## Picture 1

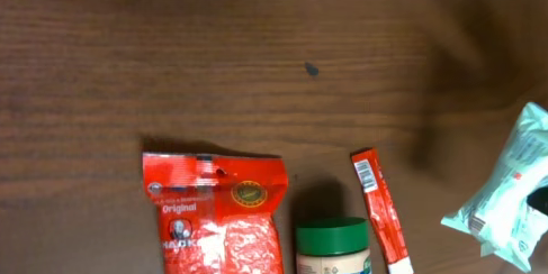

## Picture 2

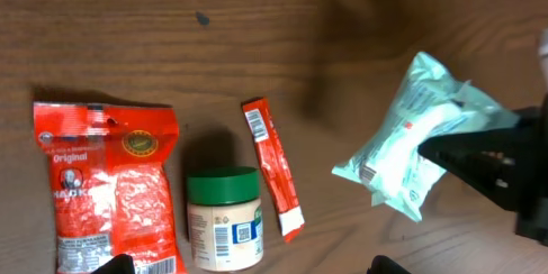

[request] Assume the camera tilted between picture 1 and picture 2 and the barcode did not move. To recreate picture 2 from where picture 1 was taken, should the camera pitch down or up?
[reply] down
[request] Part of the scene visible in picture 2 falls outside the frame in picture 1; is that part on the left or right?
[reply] right
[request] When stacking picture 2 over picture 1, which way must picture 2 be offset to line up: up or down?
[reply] down
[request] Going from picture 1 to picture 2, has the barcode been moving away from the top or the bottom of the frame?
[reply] the bottom
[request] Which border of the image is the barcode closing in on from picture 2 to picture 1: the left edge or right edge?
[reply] right edge
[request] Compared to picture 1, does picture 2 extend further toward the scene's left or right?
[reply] right
